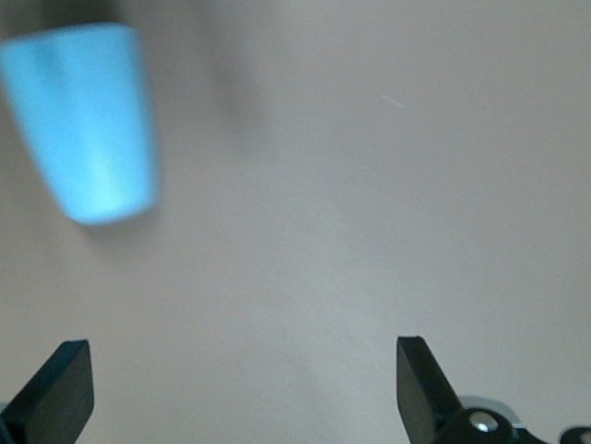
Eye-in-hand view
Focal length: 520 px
(1) The light-blue cup — real length (centimeters)? Round it.
Solution: 12 centimeters.
(2) Edge to edge, how wide is the light-blue cup (centimeters)? Round it.
Solution: 7 centimeters.
(3) What's the range from the camera to the light-blue cup (centimeters)? Round it.
Solution: 29 centimeters.
